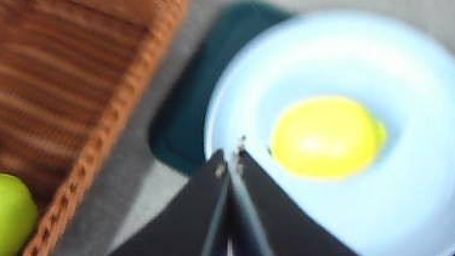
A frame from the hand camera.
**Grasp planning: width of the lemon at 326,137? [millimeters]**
Probably around 75 mm.

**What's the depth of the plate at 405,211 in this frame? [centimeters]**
I'd say 34.9 cm.

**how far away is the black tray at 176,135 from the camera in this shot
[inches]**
Its depth is about 15.4 in.

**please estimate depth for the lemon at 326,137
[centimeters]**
About 34.9 cm from the camera.

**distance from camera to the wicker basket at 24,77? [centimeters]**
The wicker basket at 24,77 sits about 42.3 cm away.

